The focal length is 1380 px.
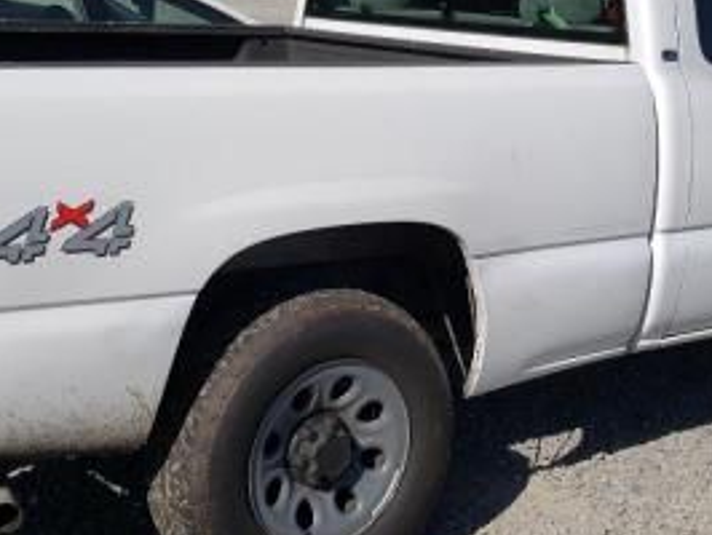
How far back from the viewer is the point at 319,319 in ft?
11.1

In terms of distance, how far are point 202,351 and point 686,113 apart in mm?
1622

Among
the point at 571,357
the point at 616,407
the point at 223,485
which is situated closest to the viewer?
the point at 223,485

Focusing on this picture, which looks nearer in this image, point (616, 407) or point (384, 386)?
point (384, 386)

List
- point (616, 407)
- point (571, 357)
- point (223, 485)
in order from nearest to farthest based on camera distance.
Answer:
point (223, 485), point (571, 357), point (616, 407)

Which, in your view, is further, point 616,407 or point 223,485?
point 616,407

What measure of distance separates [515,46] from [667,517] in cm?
157

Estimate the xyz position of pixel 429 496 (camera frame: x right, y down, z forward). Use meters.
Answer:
(0.20, 0.61, 3.69)

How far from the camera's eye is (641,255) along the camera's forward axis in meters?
3.96

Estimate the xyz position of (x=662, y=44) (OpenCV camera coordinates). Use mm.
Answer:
(901, -657, 4010)

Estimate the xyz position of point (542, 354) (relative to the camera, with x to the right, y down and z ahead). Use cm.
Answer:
(53, 25, 388)

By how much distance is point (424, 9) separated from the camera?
4.90 meters

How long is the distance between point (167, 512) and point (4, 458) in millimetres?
423

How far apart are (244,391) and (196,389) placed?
0.14 m

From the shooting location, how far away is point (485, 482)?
14.5 ft

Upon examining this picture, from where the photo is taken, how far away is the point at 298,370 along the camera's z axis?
3.36 m

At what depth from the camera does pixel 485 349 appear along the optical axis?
3754 millimetres

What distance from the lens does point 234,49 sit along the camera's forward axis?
17.4 feet

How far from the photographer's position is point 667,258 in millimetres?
4025

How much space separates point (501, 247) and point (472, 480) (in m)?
1.08

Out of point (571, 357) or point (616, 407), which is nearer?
point (571, 357)

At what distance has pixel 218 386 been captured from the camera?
3275 mm

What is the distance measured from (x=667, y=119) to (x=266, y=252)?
134cm
